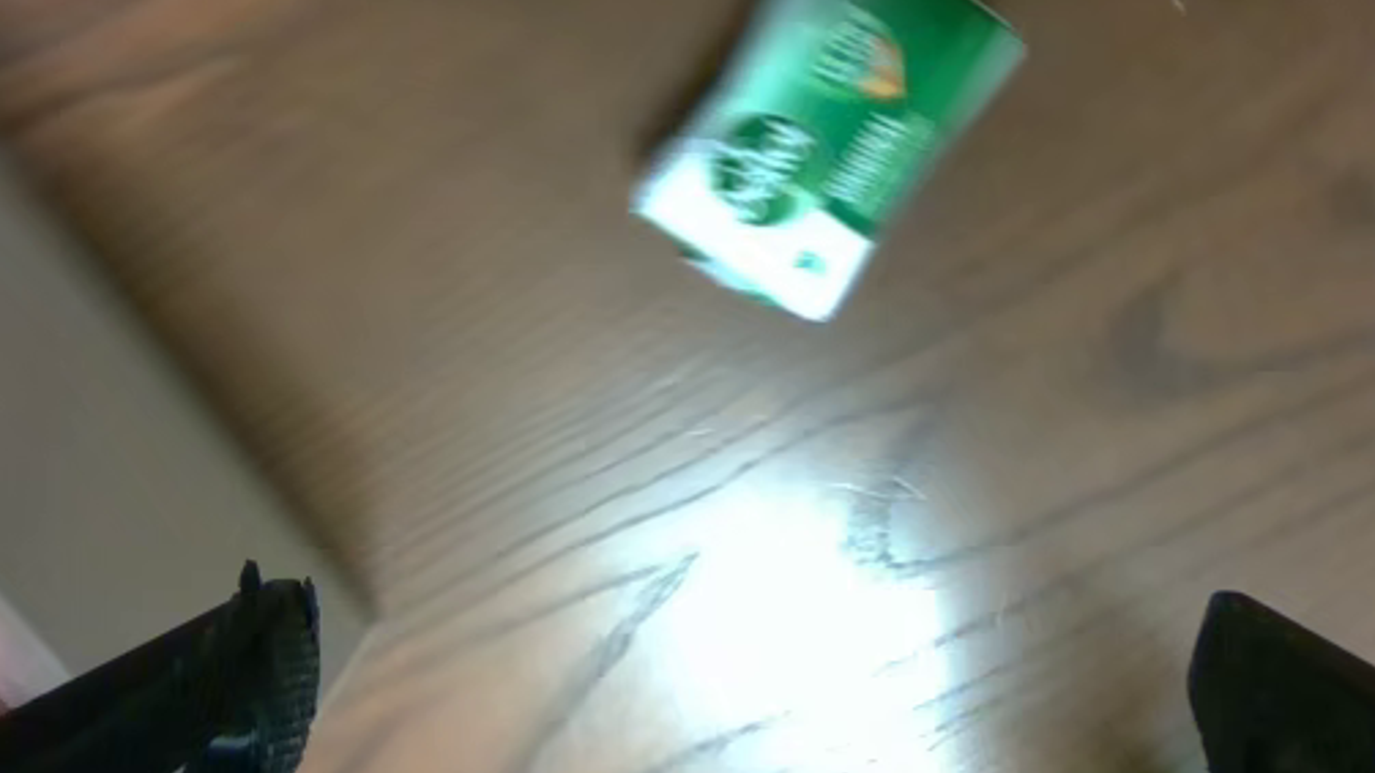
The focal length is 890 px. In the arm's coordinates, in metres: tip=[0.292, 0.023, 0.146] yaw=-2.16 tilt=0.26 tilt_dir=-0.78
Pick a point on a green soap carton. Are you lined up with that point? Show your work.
Green soap carton: pixel (878, 55)
Going straight down, the gripper lands at: (725, 362)
Error right in the image ~ 0.035 m
Error up in the image ~ 0.080 m
Image right, in the arm's axes = (cos(yaw), sin(yaw)) = (cos(-2.16), sin(-2.16)) = (-0.556, -0.831)
Image up, in the arm's axes = (-sin(yaw), cos(yaw)) = (0.831, -0.556)
Move = error right * image right + error up * image up = 0.035 * (-0.556, -0.831) + 0.080 * (0.831, -0.556) = (0.047, -0.074) m
New position = tip + move = (0.292, 0.023) + (0.047, -0.074) = (0.339, -0.051) m
Distance to move = sqrt(0.047**2 + (-0.074)**2) = 0.088 m
Lined up (within 0.02 m)? 0.088 >= 0.02, so no
